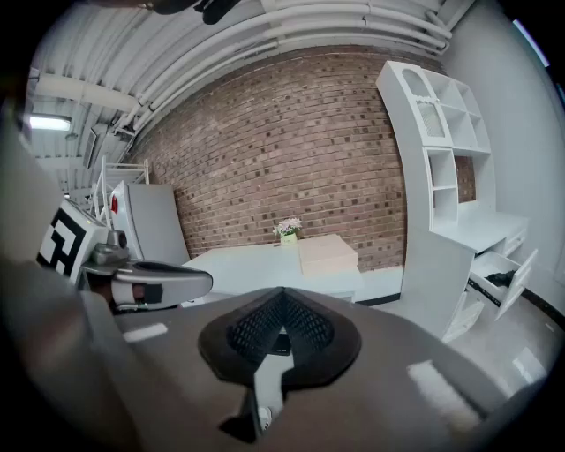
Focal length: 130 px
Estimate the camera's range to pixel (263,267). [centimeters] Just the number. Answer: 69.3
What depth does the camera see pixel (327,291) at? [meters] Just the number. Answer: 0.418
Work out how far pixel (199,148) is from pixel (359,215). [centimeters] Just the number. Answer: 156.6
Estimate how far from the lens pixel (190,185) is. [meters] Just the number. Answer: 1.171
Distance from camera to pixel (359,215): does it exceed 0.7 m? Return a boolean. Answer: true
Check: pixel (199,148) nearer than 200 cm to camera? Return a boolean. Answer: true
